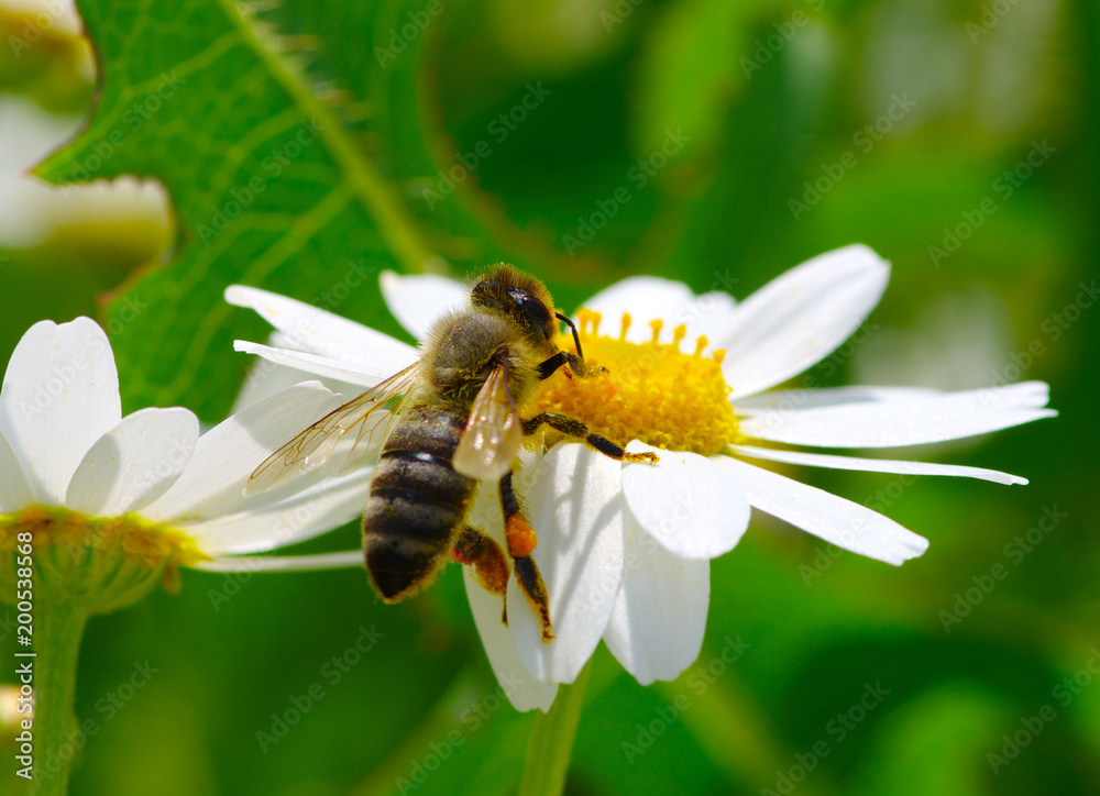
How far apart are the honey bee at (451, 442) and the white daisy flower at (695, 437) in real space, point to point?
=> 1.0 centimetres
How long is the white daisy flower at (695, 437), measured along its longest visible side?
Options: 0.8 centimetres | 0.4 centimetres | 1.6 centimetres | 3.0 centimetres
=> 3.0 centimetres
